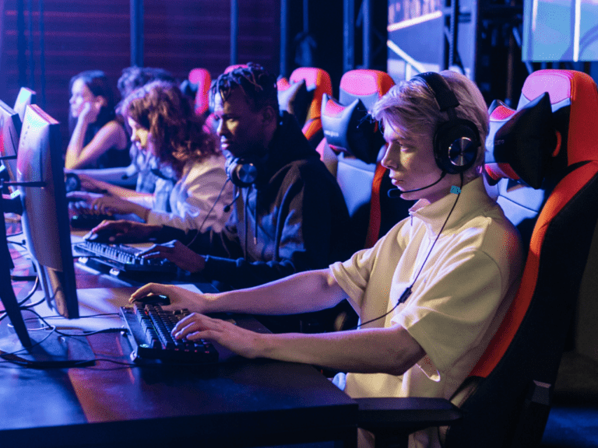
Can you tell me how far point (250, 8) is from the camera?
703 cm

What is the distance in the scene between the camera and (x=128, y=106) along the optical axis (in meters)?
2.67

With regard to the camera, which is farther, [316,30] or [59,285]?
[316,30]

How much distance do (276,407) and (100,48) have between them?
21.7ft

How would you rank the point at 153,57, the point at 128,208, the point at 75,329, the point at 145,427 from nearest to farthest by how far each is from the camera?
the point at 145,427, the point at 75,329, the point at 128,208, the point at 153,57

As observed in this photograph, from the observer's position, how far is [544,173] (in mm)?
1097

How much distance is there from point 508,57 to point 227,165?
5.65ft

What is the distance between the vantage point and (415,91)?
3.76ft

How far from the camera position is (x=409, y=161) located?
1172mm

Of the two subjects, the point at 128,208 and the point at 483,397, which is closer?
the point at 483,397

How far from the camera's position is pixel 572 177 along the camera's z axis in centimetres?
105

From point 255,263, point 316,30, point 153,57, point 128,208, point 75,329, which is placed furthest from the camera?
point 153,57

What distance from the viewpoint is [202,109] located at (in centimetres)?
427

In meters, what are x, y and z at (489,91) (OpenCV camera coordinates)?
(0.81, -0.56, 3.07)

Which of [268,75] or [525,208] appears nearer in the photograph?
[525,208]

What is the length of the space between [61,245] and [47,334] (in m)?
0.23

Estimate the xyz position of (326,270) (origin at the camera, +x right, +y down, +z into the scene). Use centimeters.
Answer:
(5, 9, 142)

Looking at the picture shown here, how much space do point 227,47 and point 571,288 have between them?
641 cm

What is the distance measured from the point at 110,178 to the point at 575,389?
225 cm

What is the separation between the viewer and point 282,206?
5.73 ft

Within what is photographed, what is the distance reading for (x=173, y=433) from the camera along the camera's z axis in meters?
0.84

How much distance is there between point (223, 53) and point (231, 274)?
5.76 meters

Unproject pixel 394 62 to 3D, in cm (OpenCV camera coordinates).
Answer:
(62, -105, 467)
